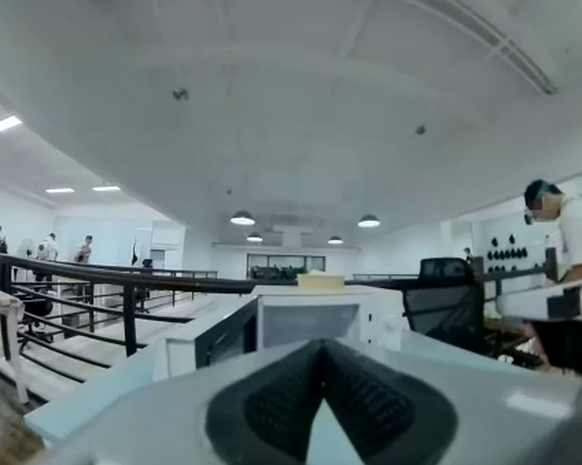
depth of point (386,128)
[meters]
3.02 m
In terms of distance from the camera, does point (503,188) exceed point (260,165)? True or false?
False
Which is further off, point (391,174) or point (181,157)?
Point (391,174)
